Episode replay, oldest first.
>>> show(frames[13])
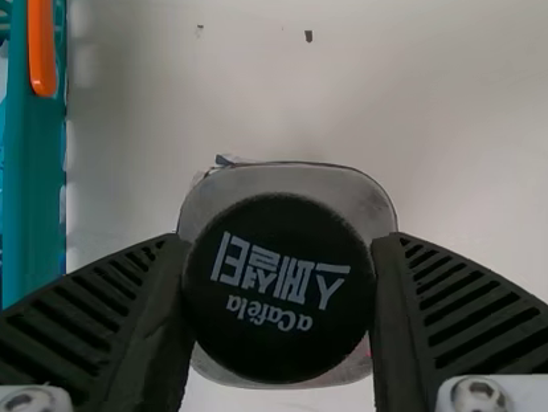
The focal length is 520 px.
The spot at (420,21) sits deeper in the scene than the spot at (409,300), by 7.1 inches.
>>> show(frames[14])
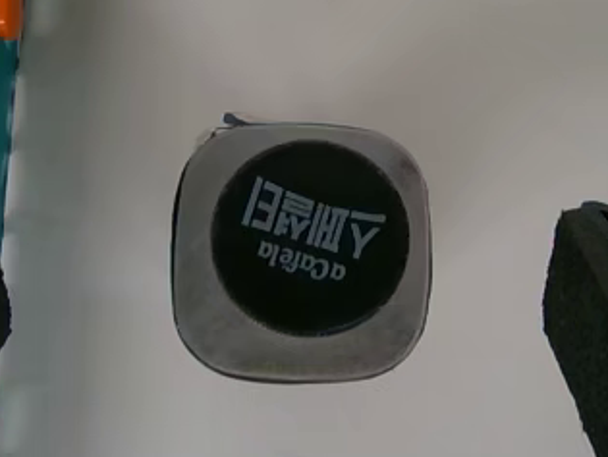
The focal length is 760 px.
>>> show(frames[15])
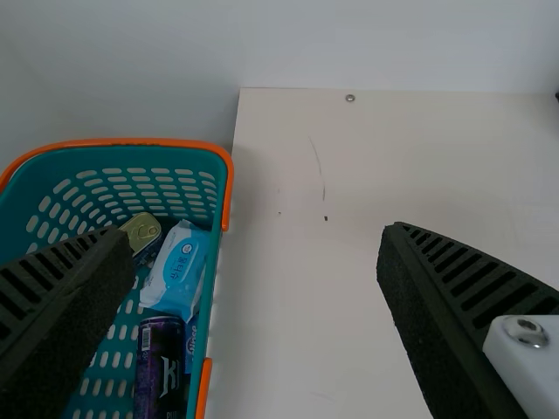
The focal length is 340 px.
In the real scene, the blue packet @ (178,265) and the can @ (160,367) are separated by 5.3 inches, point to point.
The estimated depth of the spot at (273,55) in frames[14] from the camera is 12.5 inches.
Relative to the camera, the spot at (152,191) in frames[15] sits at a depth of 20.1 inches.
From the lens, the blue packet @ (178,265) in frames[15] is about 19.5 inches away.
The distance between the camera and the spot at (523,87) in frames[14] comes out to 12.6 inches.
